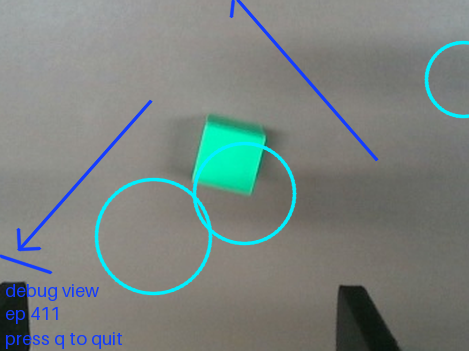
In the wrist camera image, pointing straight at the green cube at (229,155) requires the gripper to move up.
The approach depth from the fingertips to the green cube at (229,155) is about 13.1 cm.
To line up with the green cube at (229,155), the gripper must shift right.
